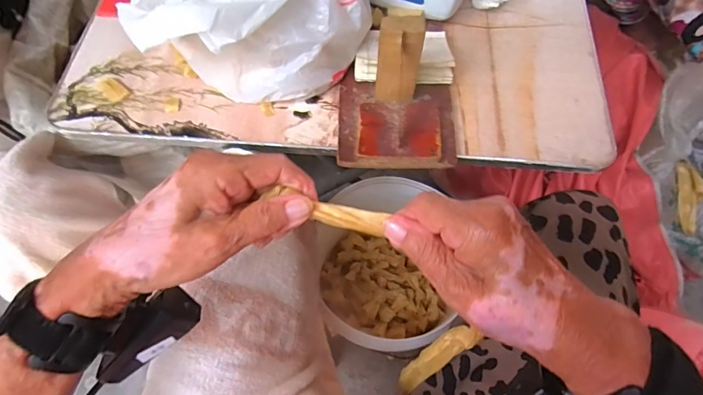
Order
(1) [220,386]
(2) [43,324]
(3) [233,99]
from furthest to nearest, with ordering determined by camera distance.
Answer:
(3) [233,99]
(1) [220,386]
(2) [43,324]

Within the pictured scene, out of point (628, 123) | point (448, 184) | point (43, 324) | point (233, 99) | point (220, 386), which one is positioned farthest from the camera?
point (448, 184)

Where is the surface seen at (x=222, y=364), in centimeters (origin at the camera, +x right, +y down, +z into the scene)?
(-10.6, 13.7, 34.0)

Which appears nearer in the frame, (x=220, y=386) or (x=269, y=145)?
(x=220, y=386)

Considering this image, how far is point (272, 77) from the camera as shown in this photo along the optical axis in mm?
426

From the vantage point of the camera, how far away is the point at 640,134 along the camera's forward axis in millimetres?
701

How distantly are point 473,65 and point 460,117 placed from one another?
0.08 m

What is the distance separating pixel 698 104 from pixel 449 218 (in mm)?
760

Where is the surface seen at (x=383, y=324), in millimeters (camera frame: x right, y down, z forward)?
(52, 205, 662)

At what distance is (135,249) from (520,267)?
0.634 ft

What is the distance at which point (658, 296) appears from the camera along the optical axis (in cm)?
78.7

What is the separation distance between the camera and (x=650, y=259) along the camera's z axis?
0.79 metres

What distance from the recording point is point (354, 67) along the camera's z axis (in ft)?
1.47

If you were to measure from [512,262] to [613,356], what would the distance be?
66 millimetres

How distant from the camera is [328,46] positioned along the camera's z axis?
16.06 inches

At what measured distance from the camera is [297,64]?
16.34 inches

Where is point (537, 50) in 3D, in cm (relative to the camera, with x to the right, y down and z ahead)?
(22.1, -17.4, 48.7)

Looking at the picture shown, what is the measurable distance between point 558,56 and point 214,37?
38.1cm

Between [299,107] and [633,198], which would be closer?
[299,107]

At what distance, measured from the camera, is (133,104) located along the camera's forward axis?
1.517ft

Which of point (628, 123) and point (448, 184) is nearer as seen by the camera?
point (628, 123)

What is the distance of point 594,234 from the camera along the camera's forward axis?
0.38 meters

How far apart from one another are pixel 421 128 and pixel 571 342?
0.26 m
